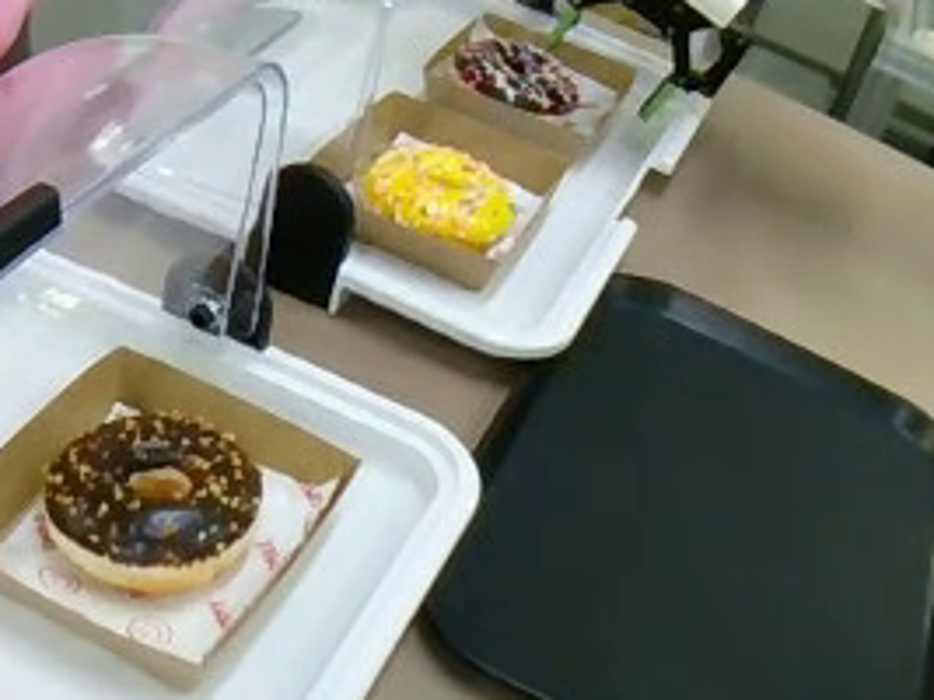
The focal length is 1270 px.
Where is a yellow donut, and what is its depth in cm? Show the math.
Pixel: (432, 190)
Opposite edges: (369, 168), (515, 216)
Size in pixels = √((515 − 369)² + (216 − 168)²) = 154 px
Actual size ≈ 9.3 cm
Depth = focal length × actual size / size in pixels = 1270 × 9.3 / 154 = 76.7 cm
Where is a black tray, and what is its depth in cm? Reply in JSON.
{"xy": [711, 551], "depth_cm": 62.0}
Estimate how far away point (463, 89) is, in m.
0.84
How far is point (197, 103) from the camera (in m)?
0.45
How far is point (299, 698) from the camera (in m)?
0.51
